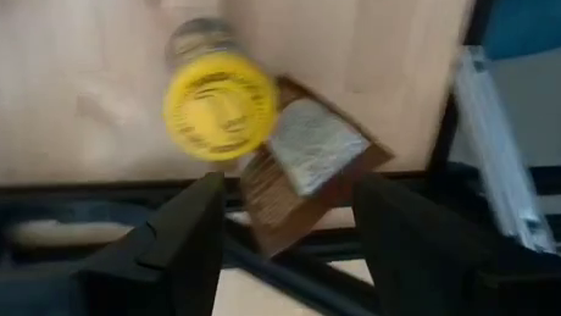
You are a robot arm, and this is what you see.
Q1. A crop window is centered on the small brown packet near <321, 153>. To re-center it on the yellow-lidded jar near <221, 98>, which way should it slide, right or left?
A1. left

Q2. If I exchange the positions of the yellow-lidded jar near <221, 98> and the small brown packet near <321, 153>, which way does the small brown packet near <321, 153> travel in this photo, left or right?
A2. left

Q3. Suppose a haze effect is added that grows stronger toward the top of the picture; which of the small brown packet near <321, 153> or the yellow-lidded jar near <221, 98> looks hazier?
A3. the yellow-lidded jar

